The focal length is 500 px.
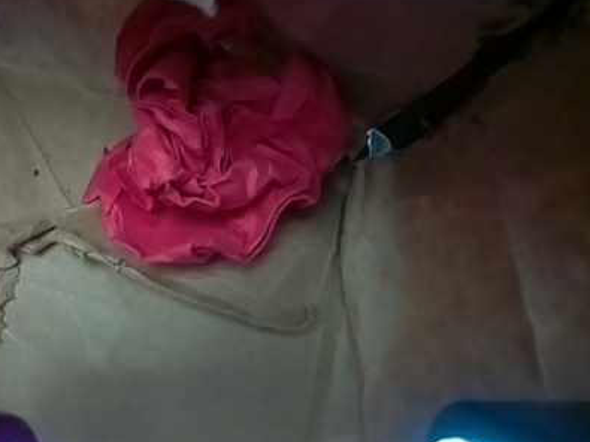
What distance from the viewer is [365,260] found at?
14.0 cm

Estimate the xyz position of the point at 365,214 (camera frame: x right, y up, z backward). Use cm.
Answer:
(1.9, 0.2, -14.0)

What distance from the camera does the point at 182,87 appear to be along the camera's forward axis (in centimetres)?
10.3

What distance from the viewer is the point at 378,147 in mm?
134

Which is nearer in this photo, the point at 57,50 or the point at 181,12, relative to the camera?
the point at 181,12

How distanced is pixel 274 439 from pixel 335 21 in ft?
0.327

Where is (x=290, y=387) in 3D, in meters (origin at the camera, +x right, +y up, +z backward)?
(-0.001, -0.045, -0.131)

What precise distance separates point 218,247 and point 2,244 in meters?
0.055

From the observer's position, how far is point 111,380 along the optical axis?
4.59 inches

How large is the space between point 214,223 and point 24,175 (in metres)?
0.055

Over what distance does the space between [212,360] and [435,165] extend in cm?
7.2

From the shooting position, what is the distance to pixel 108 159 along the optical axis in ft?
0.387

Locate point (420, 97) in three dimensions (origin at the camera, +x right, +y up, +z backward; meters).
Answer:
(0.026, 0.026, -0.110)

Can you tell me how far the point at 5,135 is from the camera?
125 mm

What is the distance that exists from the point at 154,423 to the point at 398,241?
0.259 feet

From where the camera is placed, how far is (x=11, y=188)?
0.120 m

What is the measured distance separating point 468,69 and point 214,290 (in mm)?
74

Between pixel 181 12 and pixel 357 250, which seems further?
pixel 357 250

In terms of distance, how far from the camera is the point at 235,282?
0.418 feet

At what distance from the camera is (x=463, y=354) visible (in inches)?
4.36

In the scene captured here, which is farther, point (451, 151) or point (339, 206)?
point (339, 206)
